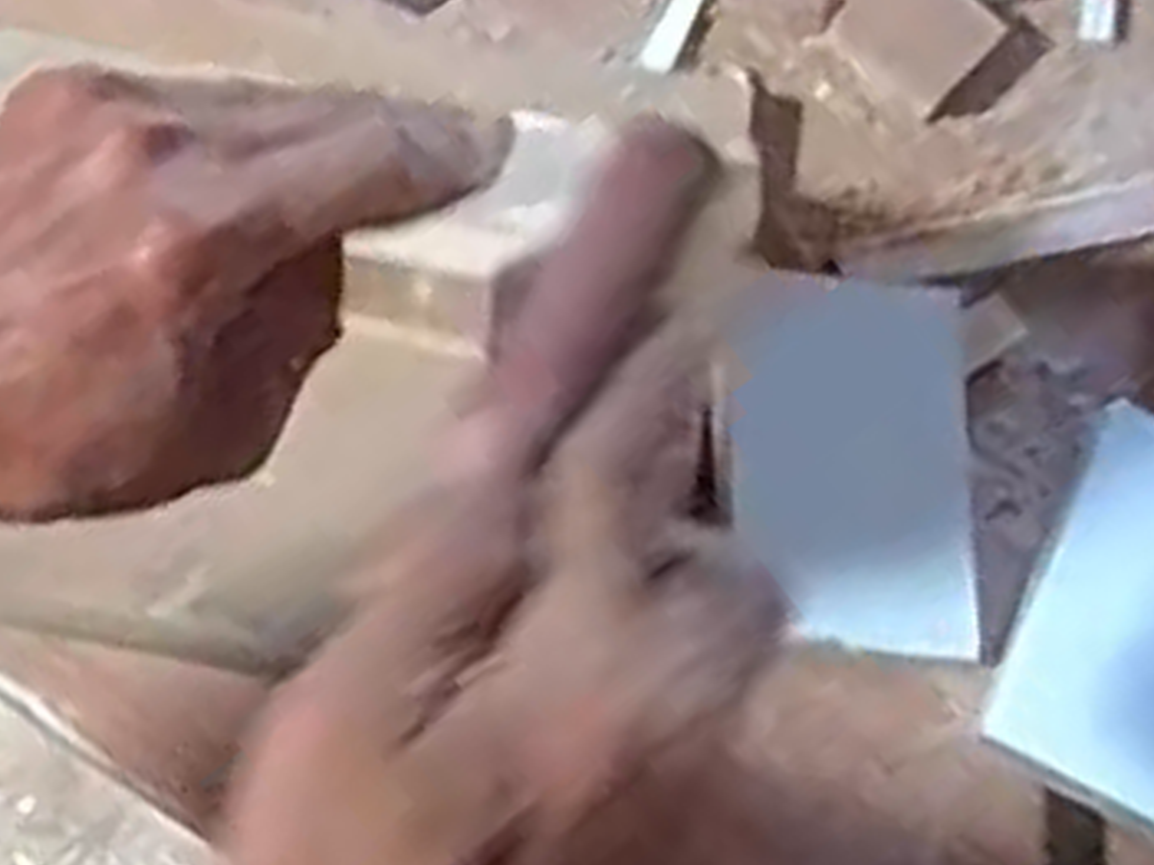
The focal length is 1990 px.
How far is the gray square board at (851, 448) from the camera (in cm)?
57.0
